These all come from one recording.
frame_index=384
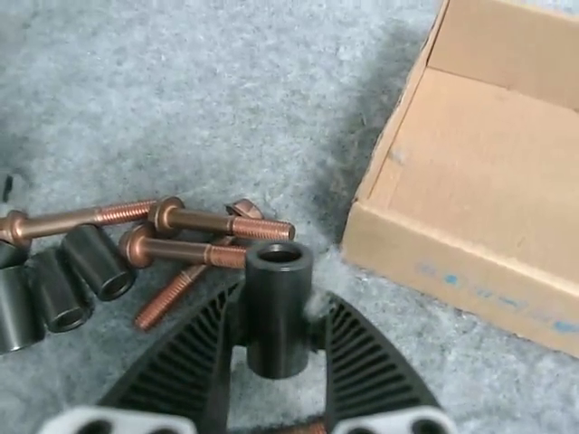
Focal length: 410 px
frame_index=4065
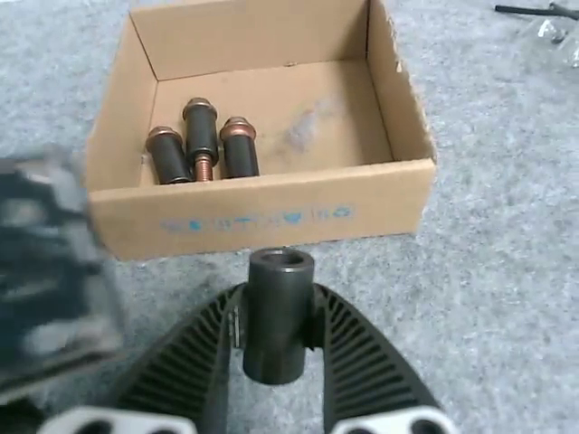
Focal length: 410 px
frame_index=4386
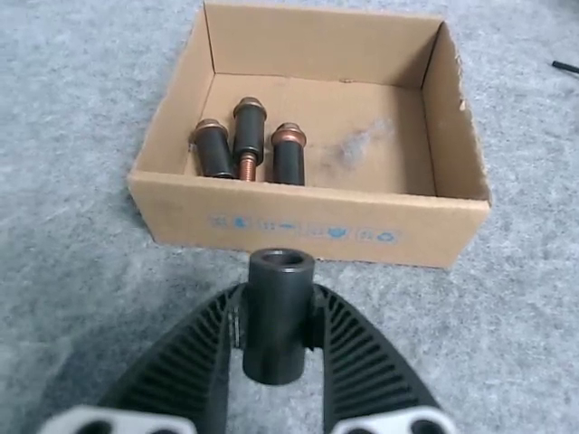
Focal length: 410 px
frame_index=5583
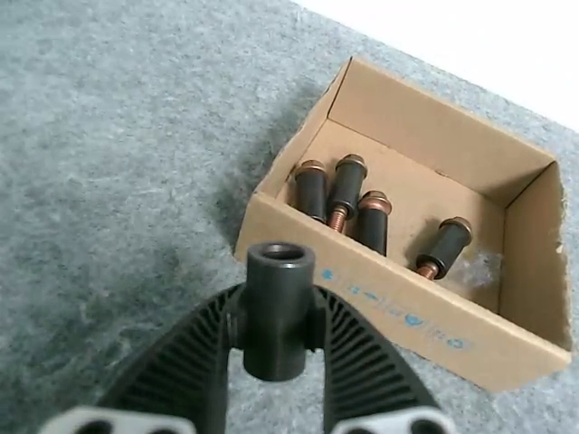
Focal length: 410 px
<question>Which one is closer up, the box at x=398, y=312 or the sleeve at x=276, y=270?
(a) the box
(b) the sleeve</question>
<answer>b</answer>
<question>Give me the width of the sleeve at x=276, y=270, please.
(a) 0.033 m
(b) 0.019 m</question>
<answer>b</answer>
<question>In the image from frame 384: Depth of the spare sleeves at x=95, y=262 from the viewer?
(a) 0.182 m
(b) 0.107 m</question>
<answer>a</answer>
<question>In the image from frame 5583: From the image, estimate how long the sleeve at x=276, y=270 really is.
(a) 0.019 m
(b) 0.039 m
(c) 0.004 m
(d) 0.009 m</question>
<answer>b</answer>
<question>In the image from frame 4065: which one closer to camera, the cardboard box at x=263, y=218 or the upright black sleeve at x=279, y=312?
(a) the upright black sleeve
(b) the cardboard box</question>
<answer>a</answer>
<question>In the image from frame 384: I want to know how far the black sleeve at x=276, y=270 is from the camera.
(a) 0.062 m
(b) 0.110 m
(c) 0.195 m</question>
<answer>b</answer>
